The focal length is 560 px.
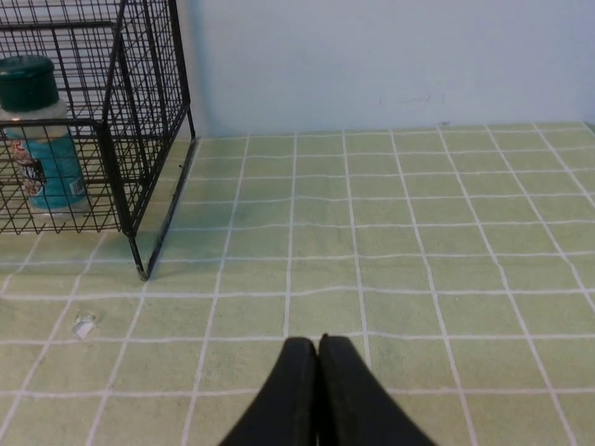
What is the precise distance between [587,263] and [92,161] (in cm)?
42.9

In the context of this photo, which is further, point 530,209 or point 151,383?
point 530,209

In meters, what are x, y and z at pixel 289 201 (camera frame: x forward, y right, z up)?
(0.475, -0.007, 0.019)

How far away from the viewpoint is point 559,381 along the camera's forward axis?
307 millimetres

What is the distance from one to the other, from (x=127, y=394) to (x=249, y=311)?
3.52 inches

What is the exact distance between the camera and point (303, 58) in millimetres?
544

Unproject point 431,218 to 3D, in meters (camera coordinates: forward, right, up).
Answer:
(0.445, 0.106, 0.004)

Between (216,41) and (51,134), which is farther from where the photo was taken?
(216,41)

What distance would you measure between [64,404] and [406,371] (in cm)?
18.9

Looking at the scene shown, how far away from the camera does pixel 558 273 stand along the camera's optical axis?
383 mm

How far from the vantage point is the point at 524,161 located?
517mm

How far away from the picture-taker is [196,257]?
413 mm

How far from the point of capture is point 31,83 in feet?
1.06

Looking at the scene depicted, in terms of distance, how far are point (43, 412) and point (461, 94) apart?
463 millimetres

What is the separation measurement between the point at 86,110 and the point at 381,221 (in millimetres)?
325

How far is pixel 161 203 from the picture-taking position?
0.48 metres

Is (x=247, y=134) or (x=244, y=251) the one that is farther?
(x=247, y=134)

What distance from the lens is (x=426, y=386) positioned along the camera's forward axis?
1.007ft

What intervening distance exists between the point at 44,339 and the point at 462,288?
0.882ft

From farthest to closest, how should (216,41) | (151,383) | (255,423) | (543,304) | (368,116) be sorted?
1. (368,116)
2. (216,41)
3. (543,304)
4. (151,383)
5. (255,423)

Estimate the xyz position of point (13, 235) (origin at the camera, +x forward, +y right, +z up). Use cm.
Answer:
(44.5, -22.3, -1.0)

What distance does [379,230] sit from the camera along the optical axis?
17.09 inches

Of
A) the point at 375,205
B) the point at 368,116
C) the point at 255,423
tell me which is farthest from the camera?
the point at 368,116
